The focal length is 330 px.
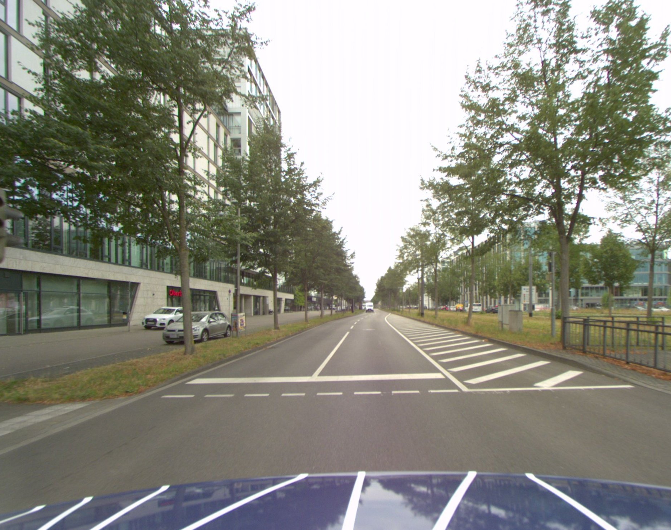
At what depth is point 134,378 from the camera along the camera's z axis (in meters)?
7.77

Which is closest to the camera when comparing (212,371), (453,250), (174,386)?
(174,386)

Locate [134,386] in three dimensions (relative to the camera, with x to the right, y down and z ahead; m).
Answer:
(-4.27, 2.62, 7.11)

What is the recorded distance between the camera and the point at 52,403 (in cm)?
608

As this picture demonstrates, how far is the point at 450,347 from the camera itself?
11.2m

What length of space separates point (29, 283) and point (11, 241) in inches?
94.8

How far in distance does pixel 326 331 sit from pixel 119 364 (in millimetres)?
12802

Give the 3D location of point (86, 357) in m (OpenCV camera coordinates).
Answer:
(-8.87, 3.39, 12.21)

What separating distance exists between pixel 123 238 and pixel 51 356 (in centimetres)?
551

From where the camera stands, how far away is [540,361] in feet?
26.3

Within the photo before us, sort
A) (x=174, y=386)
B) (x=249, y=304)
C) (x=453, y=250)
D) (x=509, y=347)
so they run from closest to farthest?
1. (x=174, y=386)
2. (x=509, y=347)
3. (x=453, y=250)
4. (x=249, y=304)

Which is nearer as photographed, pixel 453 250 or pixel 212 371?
pixel 212 371

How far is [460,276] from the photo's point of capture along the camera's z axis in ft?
195

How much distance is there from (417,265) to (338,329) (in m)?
12.3

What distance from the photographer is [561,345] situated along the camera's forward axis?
30.5ft

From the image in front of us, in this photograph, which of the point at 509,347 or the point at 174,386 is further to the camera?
the point at 509,347

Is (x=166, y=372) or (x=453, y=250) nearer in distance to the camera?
(x=166, y=372)

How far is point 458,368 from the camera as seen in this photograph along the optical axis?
25.1ft

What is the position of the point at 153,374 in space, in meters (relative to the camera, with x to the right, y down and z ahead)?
(-4.37, 2.70, 8.04)

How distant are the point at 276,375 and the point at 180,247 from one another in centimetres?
692

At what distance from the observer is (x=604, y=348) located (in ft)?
27.1

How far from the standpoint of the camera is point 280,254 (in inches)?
739

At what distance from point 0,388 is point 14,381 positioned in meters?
1.23
